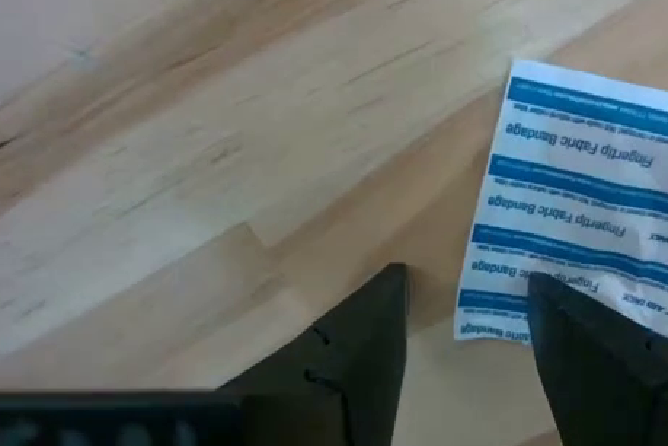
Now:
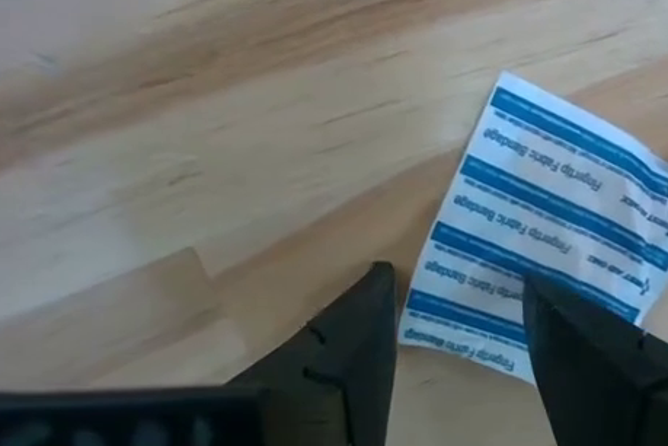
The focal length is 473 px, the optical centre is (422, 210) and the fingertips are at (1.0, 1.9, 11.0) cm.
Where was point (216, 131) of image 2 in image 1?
[249, 103]
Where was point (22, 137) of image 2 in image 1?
[73, 135]
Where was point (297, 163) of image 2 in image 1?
[333, 125]
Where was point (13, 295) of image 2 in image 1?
[97, 282]
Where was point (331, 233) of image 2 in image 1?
[377, 197]
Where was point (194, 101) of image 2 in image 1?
[223, 74]
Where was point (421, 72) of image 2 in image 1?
[446, 8]
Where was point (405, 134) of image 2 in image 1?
[439, 80]
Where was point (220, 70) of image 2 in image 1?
[243, 38]
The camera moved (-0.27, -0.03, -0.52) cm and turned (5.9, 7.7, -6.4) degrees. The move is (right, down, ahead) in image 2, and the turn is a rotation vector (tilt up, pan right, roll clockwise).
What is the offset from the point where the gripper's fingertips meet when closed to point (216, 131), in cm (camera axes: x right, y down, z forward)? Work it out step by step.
Match in image 1: (249, 103)
Lens distortion: small
Corrected for the turn = (249, 103) rotated by (-5.9, -7.7, 6.4) degrees = (188, 126)
Disparity in x = 188 - 216 = -28 px
Pixels from centre = 188 - 422 = -234 px
Depth = (focal length × move right - pixels from centre × move ahead) / disparity = (473 × (-0.27) - (-234) × (-0.52)) / (-28) = (-127.71 - 121.68) / (-28) = -249.39 / (-28) = 8.9 cm
Right of the camera = (x - centre x) × depth / focal length = (216 - 422) × 8.9 / 473 = -3.9 cm
Down from the camera = (y - centre y) × depth / focal length = (131 - 210) × 8.9 / 473 = -1.5 cm
From the fingertips = (right, down, depth) - fingertips = (-3.9, -1.5, 8.9) - (1.0, 1.9, 11.0) = (-4.9, -3.4, -2.1) cm
Would closing now pinch that exact spot? no
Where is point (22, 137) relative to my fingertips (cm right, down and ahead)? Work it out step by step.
Match in image 1: (73, 135)
Lens distortion: small
Corrected for the turn = (73, 135) rotated by (-5.9, -7.7, 6.4) degrees = (-20, 133)
Disparity in x = -20 - 22 = -42 px
Pixels from centre = -20 - 422 = -442 px
Depth = (focal length × move right - pixels from centre × move ahead) / disparity = (473 × (-0.27) - (-442) × (-0.52)) / (-42) = (-127.71 - 229.84) / (-42) = -357.55 / (-42) = 8.5 cm
Right of the camera = (x - centre x) × depth / focal length = (22 - 422) × 8.5 / 473 = -7.2 cm
Down from the camera = (y - centre y) × depth / focal length = (137 - 210) × 8.5 / 473 = -1.3 cm
From the fingertips = (right, down, depth) - fingertips = (-7.2, -1.3, 8.5) - (1.0, 1.9, 11.0) = (-8.2, -3.2, -2.5) cm
Would closing now pinch that exact spot? no
